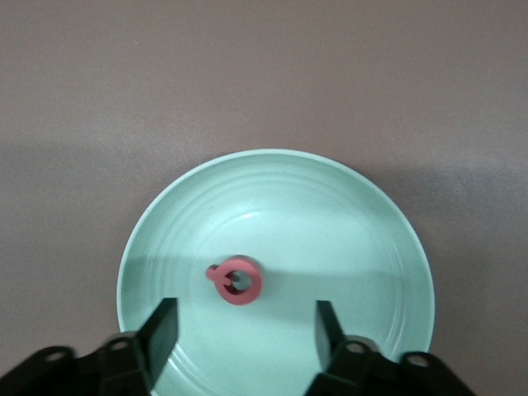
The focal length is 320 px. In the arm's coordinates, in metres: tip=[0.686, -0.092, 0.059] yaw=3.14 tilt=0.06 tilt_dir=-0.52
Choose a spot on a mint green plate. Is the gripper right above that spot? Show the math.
Mint green plate: at (327, 237)
Spot straight below the gripper: (255, 289)
Offset right in the picture ~ 0.049 m
Offset up in the picture ~ 0.034 m
Picture right, in the arm's axes = (cos(yaw), sin(yaw)) = (cos(3.14), sin(3.14)) = (-1.000, 0.002)
Picture up, in the arm's axes = (-sin(yaw), cos(yaw)) = (-0.002, -1.000)
Move = offset right * picture right + offset up * picture up = 0.049 * (-1.000, 0.002) + 0.034 * (-0.002, -1.000) = (-0.049, -0.034) m
New position = tip + move = (0.686, -0.092) + (-0.049, -0.034) = (0.637, -0.126) m
Distance to move = sqrt((-0.049)**2 + (-0.034)**2) = 0.060 m
Lined up (within 0.02 m)? 0.060 >= 0.02, so no
